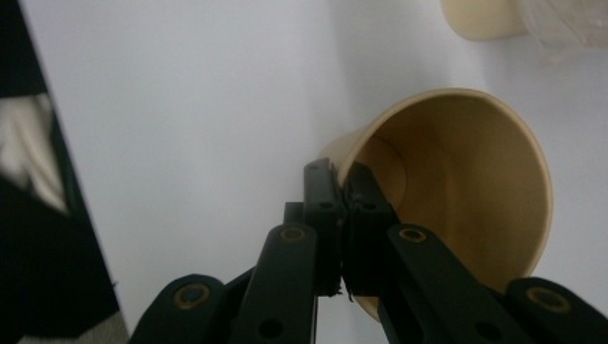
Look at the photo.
Is the spot at pixel (280, 48) farther from the camera than the tan paper cup at pixel (465, 188), or is it the other way around? Answer: the spot at pixel (280, 48)
Is the separation between the spot at pixel (274, 321) and the camera under 7cm? Answer: yes
Camera-to-spot at pixel (591, 83) range? Answer: around 21.3cm
So how far away from us is the spot at pixel (522, 92) in this picture? Answer: around 20.9cm
Identify the one closer to the camera: the spot at pixel (577, 207) or the spot at pixel (389, 138). Answer: the spot at pixel (389, 138)
Let me check the distance from the spot at pixel (280, 48) to the tan paper cup at pixel (465, 188). Answer: around 13.1cm
